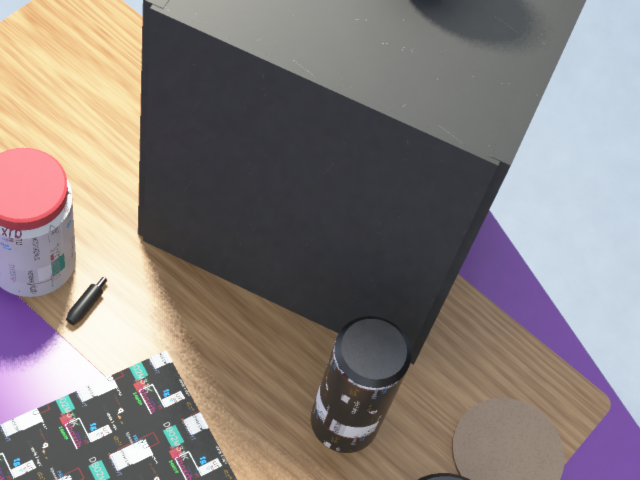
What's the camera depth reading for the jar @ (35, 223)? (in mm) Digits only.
890
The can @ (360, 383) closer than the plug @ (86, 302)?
Yes.
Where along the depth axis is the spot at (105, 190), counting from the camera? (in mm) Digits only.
1040
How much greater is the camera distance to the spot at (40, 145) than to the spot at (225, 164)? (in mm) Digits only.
176
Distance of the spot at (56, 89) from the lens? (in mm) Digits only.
1083
